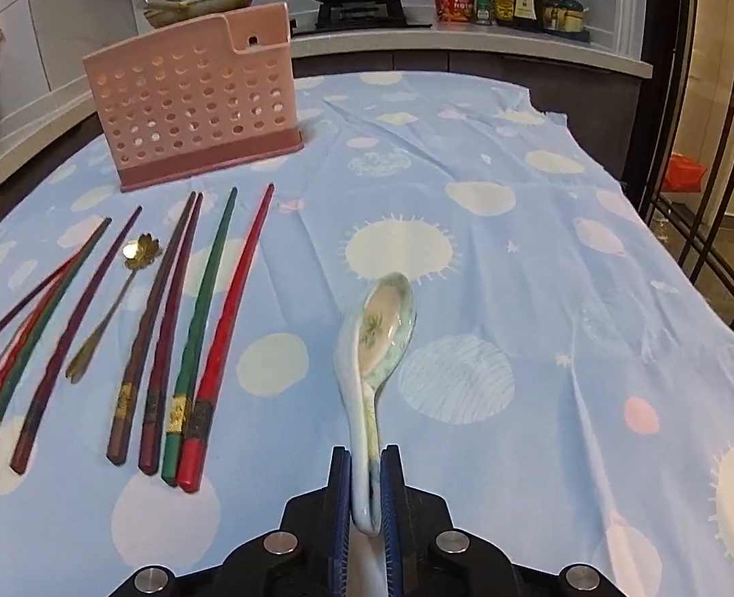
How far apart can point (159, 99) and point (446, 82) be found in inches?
15.80

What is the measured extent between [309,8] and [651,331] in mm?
1423

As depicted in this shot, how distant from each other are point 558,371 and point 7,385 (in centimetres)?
29.5

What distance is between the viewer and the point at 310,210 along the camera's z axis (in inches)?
11.00

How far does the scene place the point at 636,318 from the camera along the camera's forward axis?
0.191m

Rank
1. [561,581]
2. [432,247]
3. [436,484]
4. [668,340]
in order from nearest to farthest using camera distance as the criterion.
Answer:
1. [561,581]
2. [436,484]
3. [668,340]
4. [432,247]

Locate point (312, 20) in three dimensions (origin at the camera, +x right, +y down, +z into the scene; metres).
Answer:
(-0.173, -0.923, 1.158)

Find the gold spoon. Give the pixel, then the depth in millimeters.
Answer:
[113,303], 223 millimeters

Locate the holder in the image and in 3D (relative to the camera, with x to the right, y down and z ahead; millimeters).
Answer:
(201, 99), at (-140, -177, 316)

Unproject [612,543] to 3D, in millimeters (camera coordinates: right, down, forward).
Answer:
(86, 81, 108)

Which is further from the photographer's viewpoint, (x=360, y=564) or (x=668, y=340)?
(x=668, y=340)

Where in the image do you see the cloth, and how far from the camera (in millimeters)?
(566,242), 244 millimeters

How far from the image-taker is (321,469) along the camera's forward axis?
0.141 metres

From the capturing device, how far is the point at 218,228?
10.58 inches

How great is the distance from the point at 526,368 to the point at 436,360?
4.0cm

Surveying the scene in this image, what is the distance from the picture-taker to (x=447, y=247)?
24.0 centimetres

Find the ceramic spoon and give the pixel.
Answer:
(378, 342)

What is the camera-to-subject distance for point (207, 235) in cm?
26.8

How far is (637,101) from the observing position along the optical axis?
831 millimetres

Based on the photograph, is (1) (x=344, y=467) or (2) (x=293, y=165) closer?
(1) (x=344, y=467)

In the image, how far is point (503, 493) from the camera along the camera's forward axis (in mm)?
129
